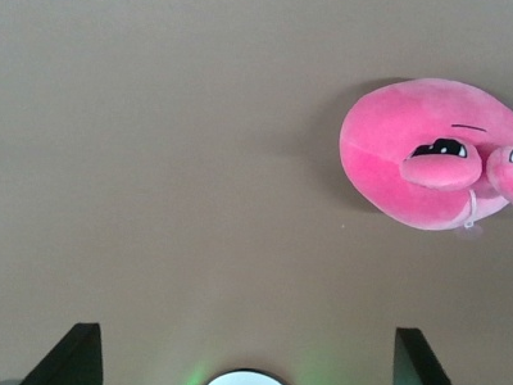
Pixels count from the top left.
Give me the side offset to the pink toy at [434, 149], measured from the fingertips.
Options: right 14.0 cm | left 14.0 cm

right 14.0 cm

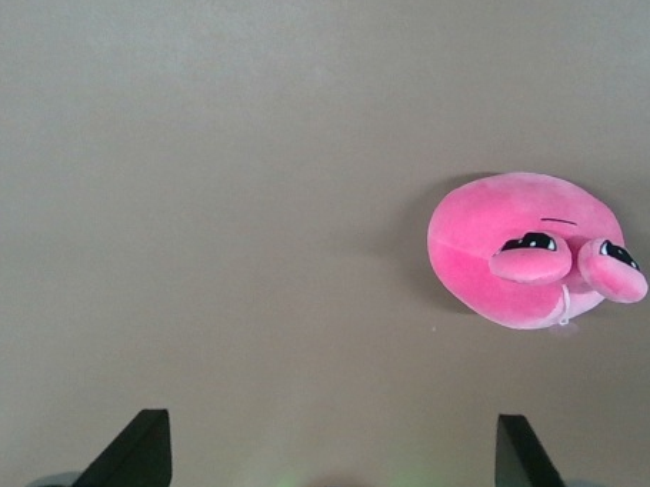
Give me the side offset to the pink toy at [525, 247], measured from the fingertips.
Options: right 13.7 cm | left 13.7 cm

right 13.7 cm

